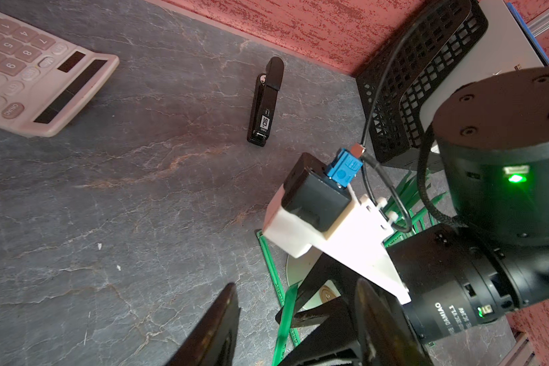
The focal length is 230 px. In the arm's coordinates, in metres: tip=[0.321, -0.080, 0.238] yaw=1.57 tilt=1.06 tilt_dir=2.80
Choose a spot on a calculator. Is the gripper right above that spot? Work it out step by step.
Calculator: pixel (30, 77)
Going straight down, the gripper lands at: (197, 294)
Offset right in the image ≈ -0.210 m
Offset up in the image ≈ 0.189 m
Image right, in the arm's axes = (cos(yaw), sin(yaw)) = (cos(1.57), sin(1.57)) = (0.001, 1.000)
Image up, in the arm's axes = (-sin(yaw), cos(yaw)) = (-1.000, 0.001)
Move = offset right × image right + offset up × image up = -0.210 × (0.001, 1.000) + 0.189 × (-1.000, 0.001) = (-0.189, -0.210) m
Target = tip + move = (0.321, -0.080) + (-0.189, -0.210) = (0.132, -0.290) m
Distance to move = √((-0.189)² + (-0.210)²) = 0.283 m
Lined up (within 0.02 m)? 0.283 ≥ 0.02, so no
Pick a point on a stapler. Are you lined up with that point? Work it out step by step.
Stapler: pixel (266, 104)
Going straight down, the gripper lands at: (197, 294)
Offset right in the image ≈ 0.049 m
Offset up in the image ≈ 0.260 m
Image right, in the arm's axes = (cos(yaw), sin(yaw)) = (cos(1.57), sin(1.57)) = (0.001, 1.000)
Image up, in the arm's axes = (-sin(yaw), cos(yaw)) = (-1.000, 0.001)
Move = offset right × image right + offset up × image up = 0.049 × (0.001, 1.000) + 0.260 × (-1.000, 0.001) = (-0.260, 0.049) m
Target = tip + move = (0.321, -0.080) + (-0.260, 0.049) = (0.061, -0.031) m
Distance to move = √((-0.260)² + 0.049²) = 0.265 m
Lined up (within 0.02 m)? 0.265 ≥ 0.02, so no
